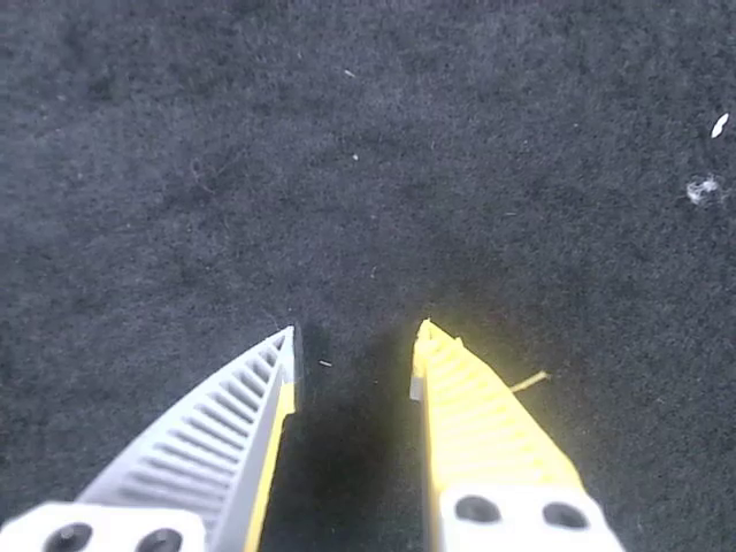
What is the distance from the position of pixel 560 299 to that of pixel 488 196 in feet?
0.116

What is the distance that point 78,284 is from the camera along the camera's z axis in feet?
0.402

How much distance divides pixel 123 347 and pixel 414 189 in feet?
0.265

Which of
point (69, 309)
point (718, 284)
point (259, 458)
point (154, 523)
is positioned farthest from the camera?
point (718, 284)

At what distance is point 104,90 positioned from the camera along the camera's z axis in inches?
4.68

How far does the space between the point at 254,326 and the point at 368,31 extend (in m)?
0.077

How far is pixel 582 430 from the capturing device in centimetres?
14.8

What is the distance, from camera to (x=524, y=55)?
13.3 centimetres

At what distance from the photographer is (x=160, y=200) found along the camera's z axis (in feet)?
0.404

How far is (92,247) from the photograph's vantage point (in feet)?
0.400

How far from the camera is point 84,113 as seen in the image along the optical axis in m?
0.119

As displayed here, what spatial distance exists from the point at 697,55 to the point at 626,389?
0.093 m

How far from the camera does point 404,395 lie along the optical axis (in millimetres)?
138

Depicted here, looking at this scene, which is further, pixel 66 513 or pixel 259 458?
pixel 259 458

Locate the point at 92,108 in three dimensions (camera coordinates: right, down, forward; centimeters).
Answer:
(-5.9, -3.6, 11.9)

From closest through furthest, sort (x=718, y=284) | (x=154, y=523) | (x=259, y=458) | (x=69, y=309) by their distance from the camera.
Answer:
(x=154, y=523) → (x=259, y=458) → (x=69, y=309) → (x=718, y=284)

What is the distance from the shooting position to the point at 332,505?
0.138 metres

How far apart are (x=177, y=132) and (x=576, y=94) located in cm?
10.1

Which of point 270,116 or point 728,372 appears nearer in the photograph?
point 270,116

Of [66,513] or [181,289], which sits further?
[181,289]

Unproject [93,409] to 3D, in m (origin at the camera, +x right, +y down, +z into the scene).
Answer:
(-0.062, 0.034, 0.125)

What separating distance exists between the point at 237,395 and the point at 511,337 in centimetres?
7.8

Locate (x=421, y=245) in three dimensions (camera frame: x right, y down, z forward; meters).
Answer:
(0.017, -0.006, 0.134)
